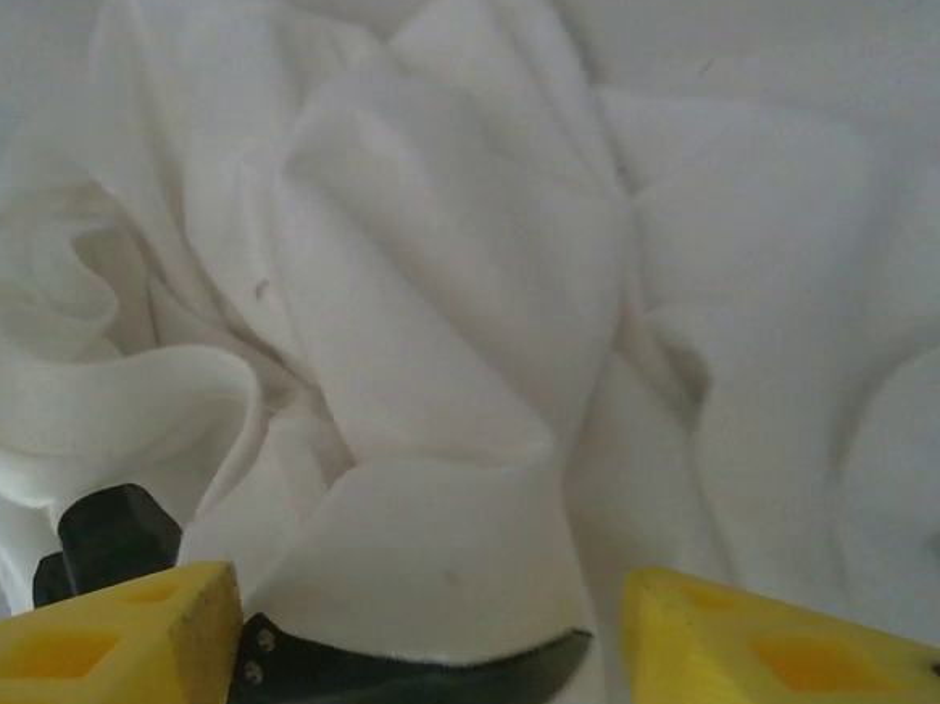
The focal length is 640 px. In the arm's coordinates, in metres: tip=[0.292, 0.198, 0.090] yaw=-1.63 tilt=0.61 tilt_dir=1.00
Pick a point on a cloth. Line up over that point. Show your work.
Cloth: at (458, 335)
Spot straight below the gripper: (430, 593)
Error right in the picture ≈ -0.004 m
Error up in the picture ≈ 0.037 m
Picture right, in the arm's axes = (cos(yaw), sin(yaw)) = (cos(-1.63), sin(-1.63)) = (-0.059, -0.998)
Picture up, in the arm's axes = (-sin(yaw), cos(yaw)) = (0.998, -0.059)
Move = error right * picture right + error up * picture up = -0.004 * (-0.059, -0.998) + 0.037 * (0.998, -0.059) = (0.037, 0.002) m
New position = tip + move = (0.292, 0.198) + (0.037, 0.002) = (0.329, 0.200) m
Distance to move = sqrt(0.037^2 + 0.002^2) = 0.037 m
Lined up before the move (within 0.02 m)? 0.037 >= 0.02, so no
